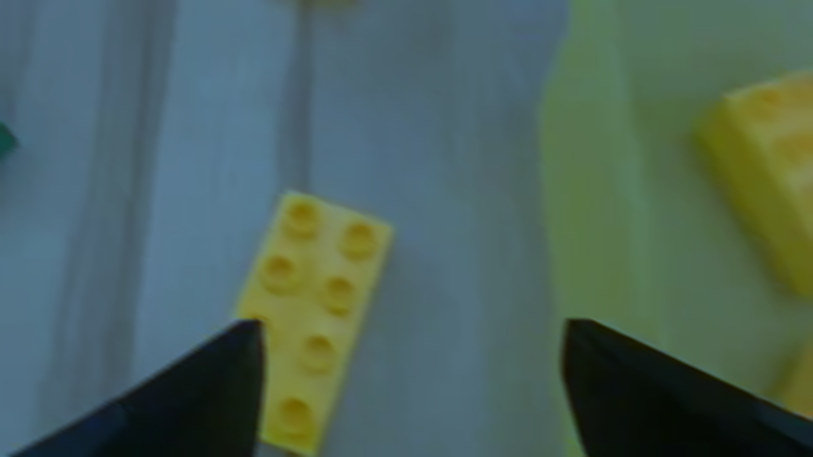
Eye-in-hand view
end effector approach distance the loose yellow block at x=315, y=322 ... 4.2 cm
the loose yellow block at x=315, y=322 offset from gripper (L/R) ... left by 1.9 cm
